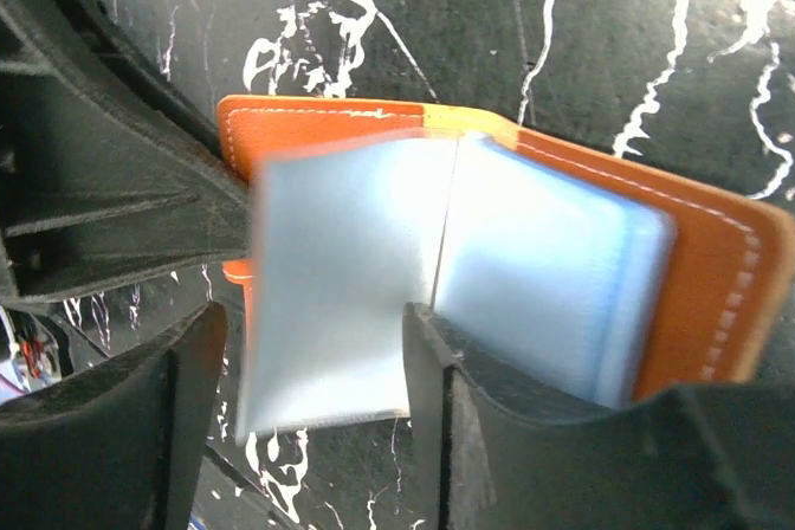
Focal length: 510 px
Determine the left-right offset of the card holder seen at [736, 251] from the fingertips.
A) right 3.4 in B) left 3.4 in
A
